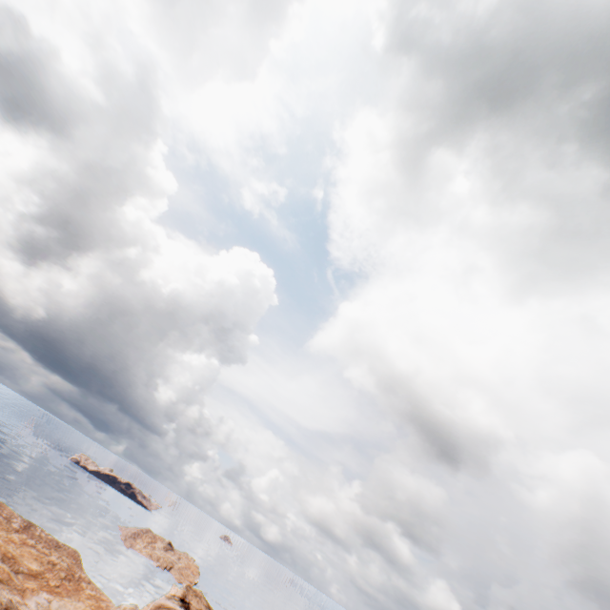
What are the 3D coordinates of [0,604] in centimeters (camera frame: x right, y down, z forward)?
(-1816, 1787, 1819)

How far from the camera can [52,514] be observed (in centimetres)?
7119

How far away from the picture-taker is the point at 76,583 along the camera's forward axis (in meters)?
35.2

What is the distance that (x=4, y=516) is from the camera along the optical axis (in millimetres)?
35250

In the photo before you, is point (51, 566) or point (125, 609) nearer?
point (125, 609)

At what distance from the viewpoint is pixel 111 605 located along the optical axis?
3619cm

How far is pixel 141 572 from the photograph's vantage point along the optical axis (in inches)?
2832

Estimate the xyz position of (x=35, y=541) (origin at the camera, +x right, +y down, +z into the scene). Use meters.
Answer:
(-31.67, 27.86, 35.88)

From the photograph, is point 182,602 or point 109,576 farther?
point 109,576

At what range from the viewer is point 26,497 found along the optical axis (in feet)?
232

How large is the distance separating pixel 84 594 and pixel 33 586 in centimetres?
748

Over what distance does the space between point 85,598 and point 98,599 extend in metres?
2.00

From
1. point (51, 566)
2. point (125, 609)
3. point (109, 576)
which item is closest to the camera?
point (125, 609)

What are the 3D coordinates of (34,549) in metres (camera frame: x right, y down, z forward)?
(-30.76, 27.83, 34.72)

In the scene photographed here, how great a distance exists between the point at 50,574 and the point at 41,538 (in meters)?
5.67

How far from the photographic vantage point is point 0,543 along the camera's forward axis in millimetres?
31391

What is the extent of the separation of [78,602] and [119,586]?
35885 millimetres

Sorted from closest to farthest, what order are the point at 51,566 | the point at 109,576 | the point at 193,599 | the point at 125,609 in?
the point at 125,609 → the point at 51,566 → the point at 193,599 → the point at 109,576

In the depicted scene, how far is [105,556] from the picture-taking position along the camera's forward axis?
6769 centimetres

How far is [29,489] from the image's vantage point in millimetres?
76188

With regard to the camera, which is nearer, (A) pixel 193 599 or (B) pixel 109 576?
(A) pixel 193 599

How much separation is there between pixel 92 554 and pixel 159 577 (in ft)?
68.9

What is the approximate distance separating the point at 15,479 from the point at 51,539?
5777cm
